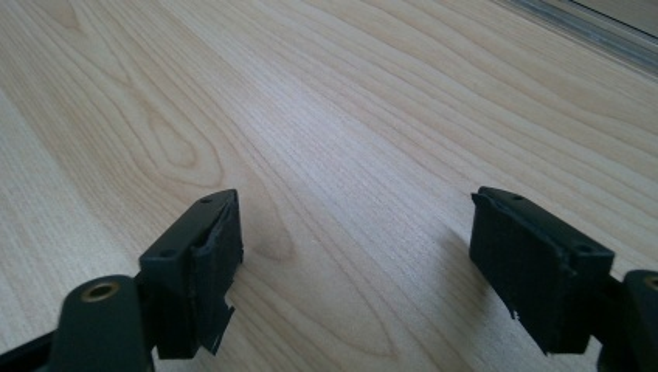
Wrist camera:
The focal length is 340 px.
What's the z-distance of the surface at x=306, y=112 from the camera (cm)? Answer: 13.3 centimetres
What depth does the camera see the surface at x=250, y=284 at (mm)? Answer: 100 millimetres
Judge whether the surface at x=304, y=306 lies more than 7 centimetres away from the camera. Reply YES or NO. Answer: YES
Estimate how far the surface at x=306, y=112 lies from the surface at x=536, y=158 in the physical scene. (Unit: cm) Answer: 8.7 centimetres
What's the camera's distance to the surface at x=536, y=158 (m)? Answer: 0.121 metres
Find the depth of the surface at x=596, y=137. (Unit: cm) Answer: 12.6 centimetres
